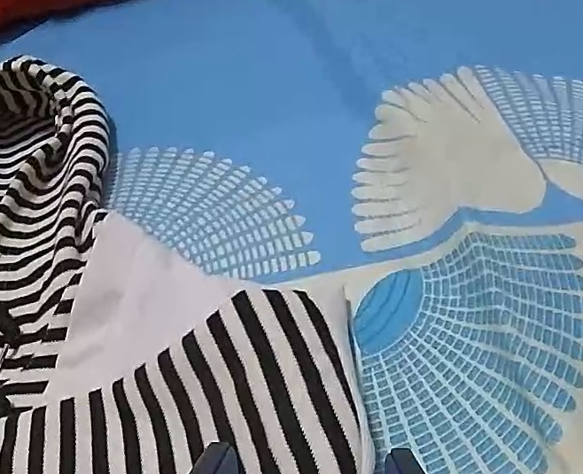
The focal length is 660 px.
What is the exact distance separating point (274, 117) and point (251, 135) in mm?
24

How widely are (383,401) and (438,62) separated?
0.289m

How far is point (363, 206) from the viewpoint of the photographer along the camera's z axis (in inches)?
15.35

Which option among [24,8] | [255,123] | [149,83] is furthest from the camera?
[24,8]

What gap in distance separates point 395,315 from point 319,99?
0.202m

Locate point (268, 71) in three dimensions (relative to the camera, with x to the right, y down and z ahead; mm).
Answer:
(-19, -132, 515)

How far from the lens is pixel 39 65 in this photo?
0.466 metres

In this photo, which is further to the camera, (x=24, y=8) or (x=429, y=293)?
(x=24, y=8)

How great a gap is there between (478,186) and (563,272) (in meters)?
0.080

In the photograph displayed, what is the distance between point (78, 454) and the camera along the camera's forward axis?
11.01 inches

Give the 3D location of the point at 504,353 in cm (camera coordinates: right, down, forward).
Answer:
(10.2, 5.4, 30.3)

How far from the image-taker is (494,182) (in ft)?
1.262

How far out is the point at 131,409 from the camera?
302 millimetres

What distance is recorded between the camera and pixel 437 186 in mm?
390

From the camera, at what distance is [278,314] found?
303mm

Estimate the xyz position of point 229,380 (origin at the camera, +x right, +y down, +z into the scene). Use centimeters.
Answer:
(-2.8, 6.4, 29.1)

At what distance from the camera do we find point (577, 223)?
354mm

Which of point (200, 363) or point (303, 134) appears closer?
point (200, 363)

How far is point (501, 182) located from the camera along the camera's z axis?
38.5 cm

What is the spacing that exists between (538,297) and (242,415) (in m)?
0.160

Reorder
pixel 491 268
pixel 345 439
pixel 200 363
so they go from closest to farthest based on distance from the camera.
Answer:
pixel 345 439 < pixel 200 363 < pixel 491 268

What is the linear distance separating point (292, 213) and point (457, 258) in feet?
0.341

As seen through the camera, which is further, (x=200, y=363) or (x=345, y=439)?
(x=200, y=363)
